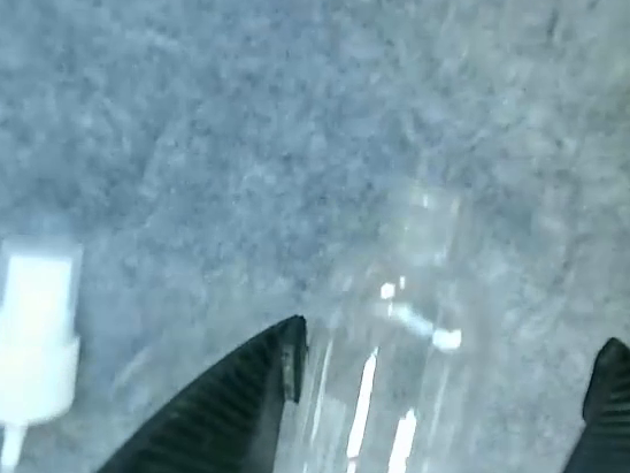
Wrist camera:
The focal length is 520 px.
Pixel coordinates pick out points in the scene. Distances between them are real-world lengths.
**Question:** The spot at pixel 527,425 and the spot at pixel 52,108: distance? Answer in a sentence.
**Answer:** The distance of the spot at pixel 527,425 from the spot at pixel 52,108 is about 153 millimeters.

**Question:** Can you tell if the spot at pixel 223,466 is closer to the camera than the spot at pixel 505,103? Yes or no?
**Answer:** yes

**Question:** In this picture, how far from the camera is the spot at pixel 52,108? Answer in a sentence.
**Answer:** Along the camera's viewing axis, the spot at pixel 52,108 is 134 millimeters out.

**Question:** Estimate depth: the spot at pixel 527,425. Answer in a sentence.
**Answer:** The scene depth at the spot at pixel 527,425 is 146 millimeters.

